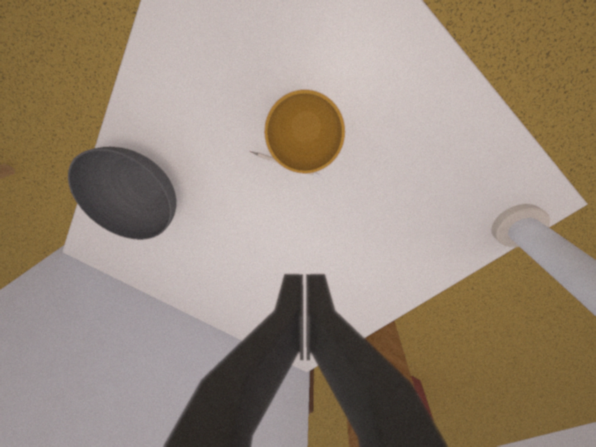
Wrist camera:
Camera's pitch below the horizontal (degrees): 58°
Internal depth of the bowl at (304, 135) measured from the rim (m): 0.059 meters
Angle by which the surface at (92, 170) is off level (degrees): 57°
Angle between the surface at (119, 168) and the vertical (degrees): 59°
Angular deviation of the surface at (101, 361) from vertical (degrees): 0°
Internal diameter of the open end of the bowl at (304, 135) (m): 0.111 meters
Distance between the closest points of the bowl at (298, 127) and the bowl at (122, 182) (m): 0.192 meters
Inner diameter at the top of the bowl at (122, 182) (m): 0.171 meters
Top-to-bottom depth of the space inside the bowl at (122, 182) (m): 0.071 meters
